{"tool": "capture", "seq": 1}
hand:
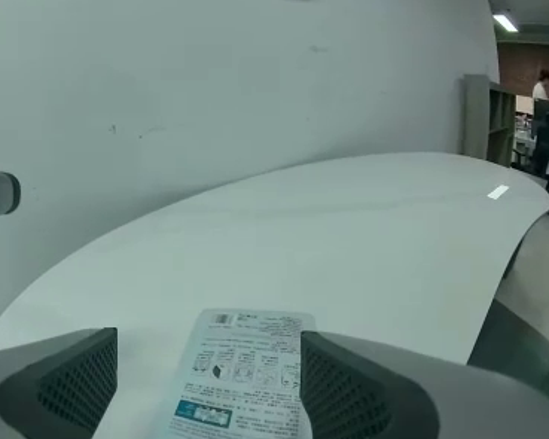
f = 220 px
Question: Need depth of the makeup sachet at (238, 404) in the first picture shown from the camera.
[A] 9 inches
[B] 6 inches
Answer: B

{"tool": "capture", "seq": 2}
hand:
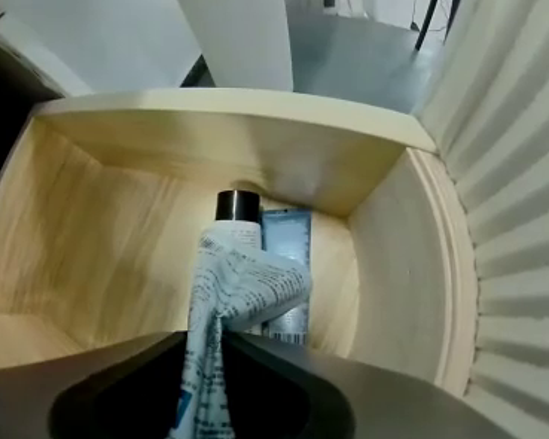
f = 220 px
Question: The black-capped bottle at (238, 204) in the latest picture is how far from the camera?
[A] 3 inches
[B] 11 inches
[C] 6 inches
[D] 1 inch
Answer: C

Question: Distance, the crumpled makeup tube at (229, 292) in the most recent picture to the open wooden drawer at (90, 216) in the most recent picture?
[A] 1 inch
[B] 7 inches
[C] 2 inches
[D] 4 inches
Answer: B

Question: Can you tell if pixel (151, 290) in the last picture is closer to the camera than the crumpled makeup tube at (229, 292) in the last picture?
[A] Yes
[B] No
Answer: B

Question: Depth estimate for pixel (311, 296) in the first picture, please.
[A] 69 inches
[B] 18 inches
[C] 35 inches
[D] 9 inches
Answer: D

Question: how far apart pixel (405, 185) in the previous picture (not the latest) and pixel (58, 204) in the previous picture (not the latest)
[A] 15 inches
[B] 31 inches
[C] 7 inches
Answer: B

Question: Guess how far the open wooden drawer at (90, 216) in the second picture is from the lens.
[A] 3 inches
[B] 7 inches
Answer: B

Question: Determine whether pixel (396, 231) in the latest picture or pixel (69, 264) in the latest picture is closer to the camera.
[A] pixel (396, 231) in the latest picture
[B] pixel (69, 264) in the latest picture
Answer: A

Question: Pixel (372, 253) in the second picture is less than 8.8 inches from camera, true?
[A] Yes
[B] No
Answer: A

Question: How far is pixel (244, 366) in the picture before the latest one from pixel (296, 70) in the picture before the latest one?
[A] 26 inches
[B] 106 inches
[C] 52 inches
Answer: A

